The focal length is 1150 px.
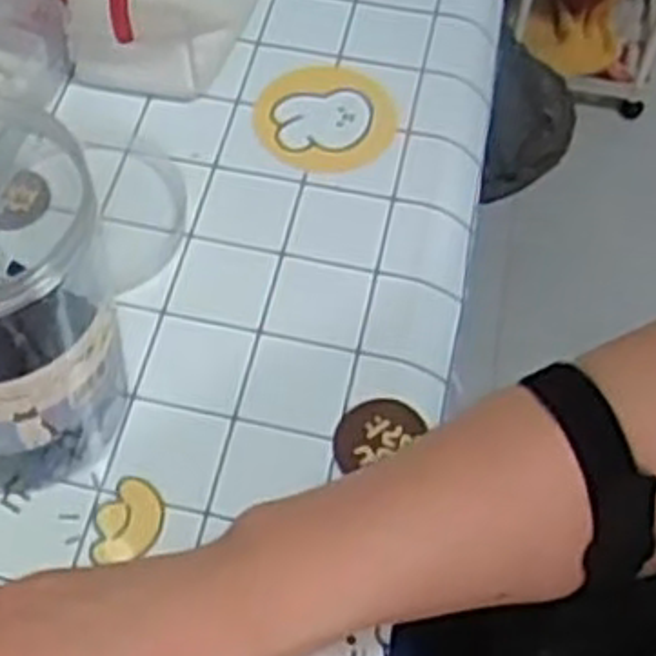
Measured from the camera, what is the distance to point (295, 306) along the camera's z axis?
57.6cm

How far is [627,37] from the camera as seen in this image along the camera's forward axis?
1.782 meters

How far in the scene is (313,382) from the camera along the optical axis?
0.552m

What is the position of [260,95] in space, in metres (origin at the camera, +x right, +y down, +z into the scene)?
(-0.039, -0.134, 0.655)

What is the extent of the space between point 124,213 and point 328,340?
132mm

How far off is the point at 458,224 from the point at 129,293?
0.181m

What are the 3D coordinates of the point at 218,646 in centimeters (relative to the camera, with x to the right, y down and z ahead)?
(-3.8, 10.8, 39.4)

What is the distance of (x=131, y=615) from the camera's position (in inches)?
15.56

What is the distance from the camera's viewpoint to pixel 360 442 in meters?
0.535

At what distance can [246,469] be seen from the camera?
0.526 metres

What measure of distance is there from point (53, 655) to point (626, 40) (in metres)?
1.604

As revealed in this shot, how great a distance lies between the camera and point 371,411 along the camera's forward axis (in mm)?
544

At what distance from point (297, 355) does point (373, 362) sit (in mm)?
37

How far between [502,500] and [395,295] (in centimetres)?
18.7

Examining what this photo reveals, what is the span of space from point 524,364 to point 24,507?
1325mm

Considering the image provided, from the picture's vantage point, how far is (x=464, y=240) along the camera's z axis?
0.619m

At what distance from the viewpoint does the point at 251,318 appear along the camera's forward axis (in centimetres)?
57.0

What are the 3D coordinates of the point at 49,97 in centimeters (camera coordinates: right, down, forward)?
(-16.0, -13.3, 64.6)
